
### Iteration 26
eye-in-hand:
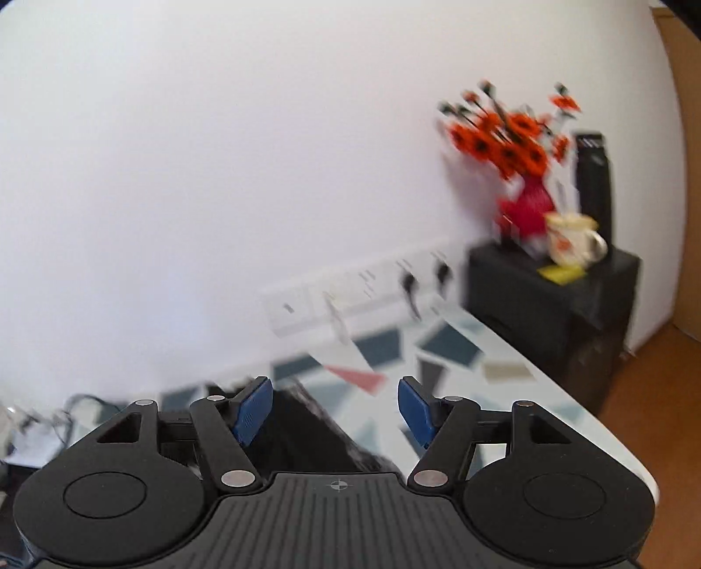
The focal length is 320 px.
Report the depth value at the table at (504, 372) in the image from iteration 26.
52.0 centimetres


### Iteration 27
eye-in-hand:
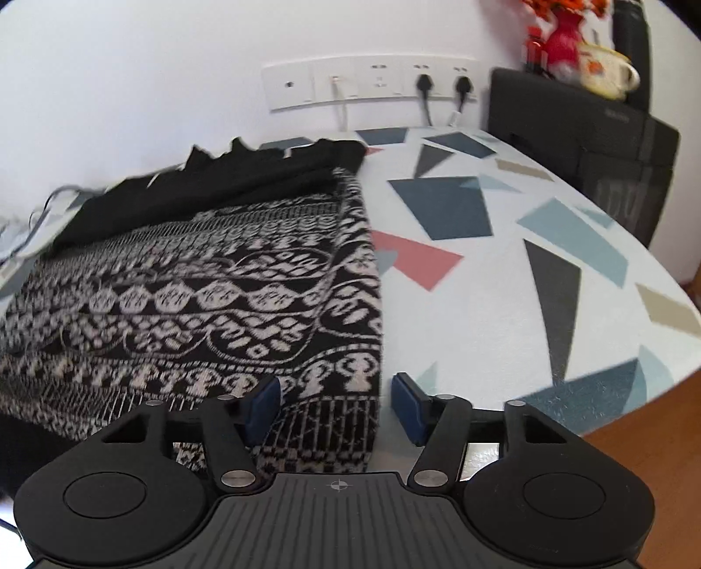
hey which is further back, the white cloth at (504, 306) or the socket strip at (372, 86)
The socket strip

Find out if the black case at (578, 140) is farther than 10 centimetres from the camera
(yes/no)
Yes

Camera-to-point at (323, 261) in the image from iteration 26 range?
65.6 centimetres

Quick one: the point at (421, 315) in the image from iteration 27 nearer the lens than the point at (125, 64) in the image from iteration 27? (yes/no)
Yes

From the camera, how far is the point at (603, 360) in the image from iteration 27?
15.9 centimetres

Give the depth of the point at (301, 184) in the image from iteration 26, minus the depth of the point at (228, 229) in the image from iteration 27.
27.5 centimetres

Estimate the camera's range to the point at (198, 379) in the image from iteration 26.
67.9 centimetres

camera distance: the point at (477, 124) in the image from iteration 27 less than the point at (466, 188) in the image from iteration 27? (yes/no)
No

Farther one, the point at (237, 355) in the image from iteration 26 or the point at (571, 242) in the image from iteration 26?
The point at (237, 355) in the image from iteration 26

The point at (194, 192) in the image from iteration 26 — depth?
54.7 centimetres

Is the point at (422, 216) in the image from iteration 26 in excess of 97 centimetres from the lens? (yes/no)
No

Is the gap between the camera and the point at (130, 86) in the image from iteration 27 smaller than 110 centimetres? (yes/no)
Yes

